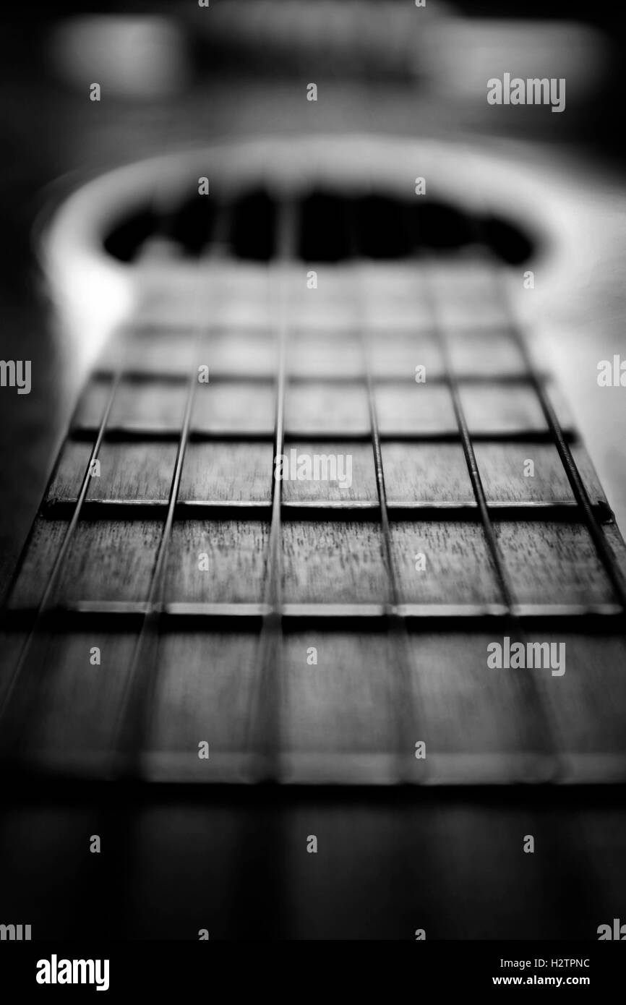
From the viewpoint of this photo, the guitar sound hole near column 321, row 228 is 0.230 m away.
